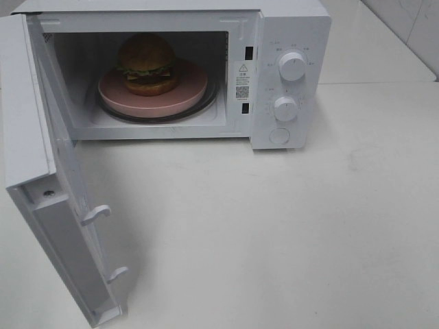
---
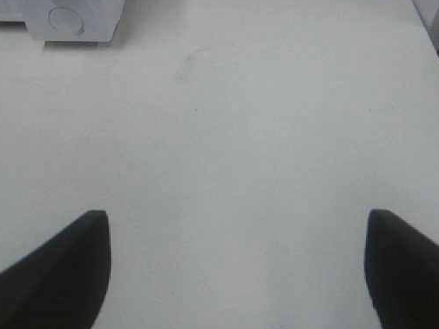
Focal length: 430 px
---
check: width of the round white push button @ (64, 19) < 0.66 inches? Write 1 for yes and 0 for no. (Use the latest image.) 0
